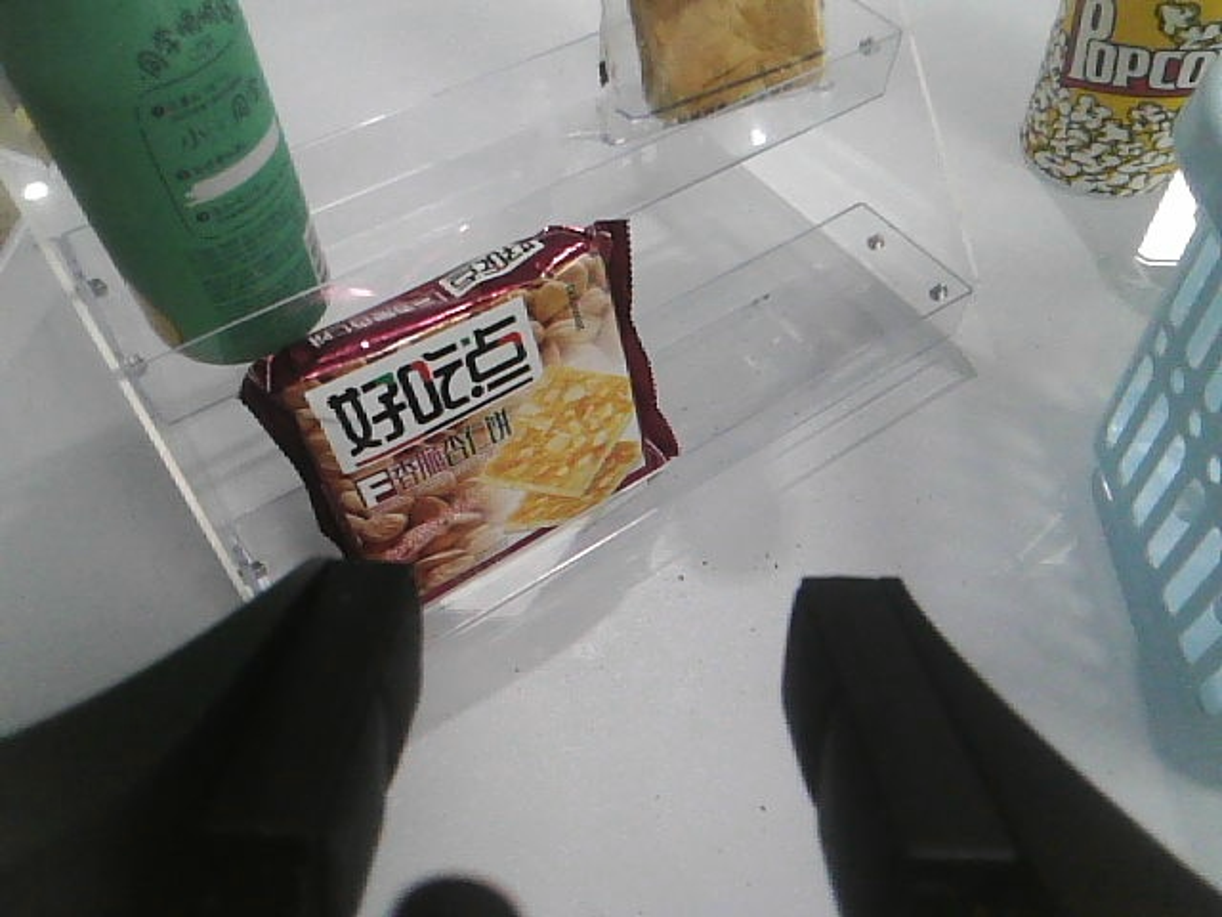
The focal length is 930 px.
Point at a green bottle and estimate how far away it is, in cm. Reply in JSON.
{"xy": [146, 100], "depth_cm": 25.2}
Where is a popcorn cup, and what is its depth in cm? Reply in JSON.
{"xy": [1127, 62], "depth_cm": 46.9}
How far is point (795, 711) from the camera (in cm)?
10.9
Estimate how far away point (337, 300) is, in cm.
32.5
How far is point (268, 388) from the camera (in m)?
0.30
